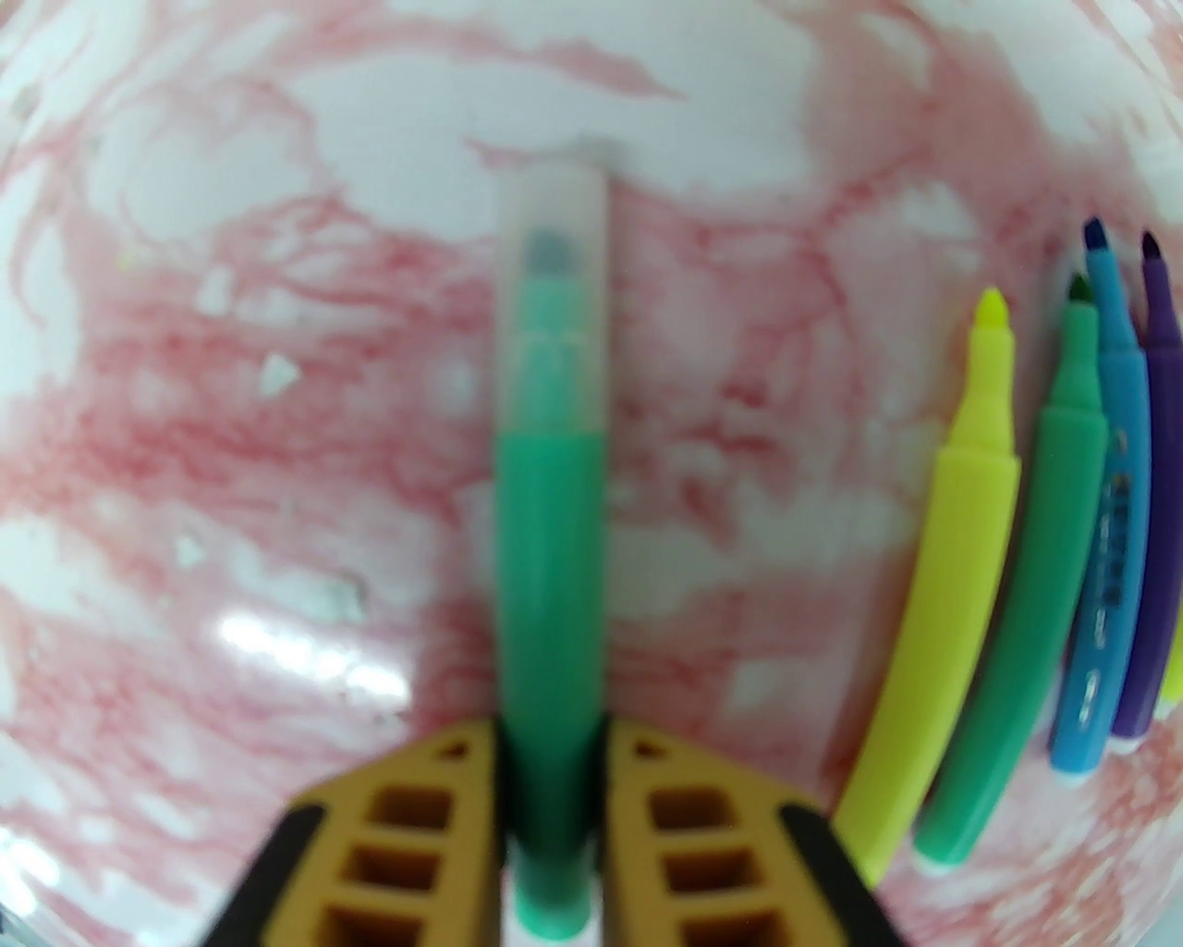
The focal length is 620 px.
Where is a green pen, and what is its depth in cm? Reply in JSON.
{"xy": [552, 267], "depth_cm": 7.7}
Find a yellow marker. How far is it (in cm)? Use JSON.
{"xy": [975, 481], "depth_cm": 7.6}
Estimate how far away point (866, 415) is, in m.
0.087
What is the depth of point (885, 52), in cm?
8.0
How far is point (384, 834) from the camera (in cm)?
5.6
